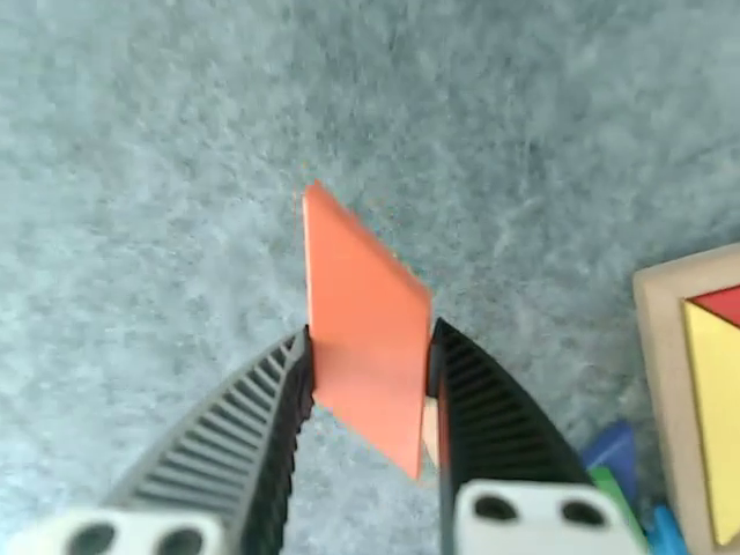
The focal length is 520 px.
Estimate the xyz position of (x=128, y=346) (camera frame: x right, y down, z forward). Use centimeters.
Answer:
(-8.0, 2.3, 17.6)

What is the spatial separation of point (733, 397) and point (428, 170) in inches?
4.89

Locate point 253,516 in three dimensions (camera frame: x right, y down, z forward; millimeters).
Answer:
(-17, 35, 78)

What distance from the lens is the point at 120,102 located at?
152 millimetres

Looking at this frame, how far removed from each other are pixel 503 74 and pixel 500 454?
10.6 centimetres

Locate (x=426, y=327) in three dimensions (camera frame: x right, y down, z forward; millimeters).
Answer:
(13, 11, 116)

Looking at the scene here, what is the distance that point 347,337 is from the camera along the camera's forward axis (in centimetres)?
12.0

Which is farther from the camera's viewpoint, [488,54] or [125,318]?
[125,318]

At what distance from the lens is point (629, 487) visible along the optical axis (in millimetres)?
179

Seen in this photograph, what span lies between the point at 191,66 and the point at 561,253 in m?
0.123

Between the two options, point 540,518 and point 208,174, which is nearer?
point 540,518

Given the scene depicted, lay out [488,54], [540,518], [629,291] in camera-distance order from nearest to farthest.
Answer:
[540,518]
[488,54]
[629,291]

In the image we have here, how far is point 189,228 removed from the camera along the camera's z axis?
0.535 ft

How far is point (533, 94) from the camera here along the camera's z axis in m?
0.148

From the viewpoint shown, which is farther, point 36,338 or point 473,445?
point 36,338

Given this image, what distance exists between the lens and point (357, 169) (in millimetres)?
156

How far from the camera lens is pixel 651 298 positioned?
0.158 metres

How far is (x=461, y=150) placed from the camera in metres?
0.154

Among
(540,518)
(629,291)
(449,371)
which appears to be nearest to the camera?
(540,518)

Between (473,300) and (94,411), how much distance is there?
13.6cm

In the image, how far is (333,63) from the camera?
5.79 inches

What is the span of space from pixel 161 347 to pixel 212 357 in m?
0.017

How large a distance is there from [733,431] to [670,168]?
0.093 meters
